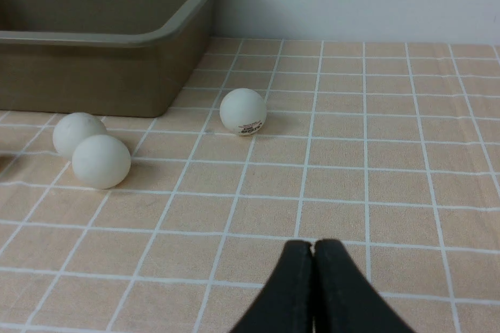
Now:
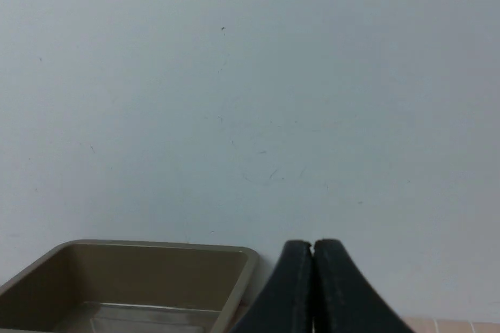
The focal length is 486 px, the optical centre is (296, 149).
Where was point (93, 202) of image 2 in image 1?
out of view
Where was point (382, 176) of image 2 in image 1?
out of view
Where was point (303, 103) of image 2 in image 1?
out of view
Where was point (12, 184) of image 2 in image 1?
out of view
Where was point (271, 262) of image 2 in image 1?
out of view
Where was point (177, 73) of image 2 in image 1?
out of view
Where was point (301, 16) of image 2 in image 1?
out of view
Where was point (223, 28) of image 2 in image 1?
out of view
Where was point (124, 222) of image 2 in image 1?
out of view
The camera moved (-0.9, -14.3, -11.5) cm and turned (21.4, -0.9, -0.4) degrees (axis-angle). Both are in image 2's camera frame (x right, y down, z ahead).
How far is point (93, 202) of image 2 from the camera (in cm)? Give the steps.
In image 1: out of view, so can't triangulate
Estimated depth: about 72.5 cm
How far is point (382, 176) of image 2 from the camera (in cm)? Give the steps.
In image 1: out of view, so can't triangulate
Estimated depth: about 64.1 cm
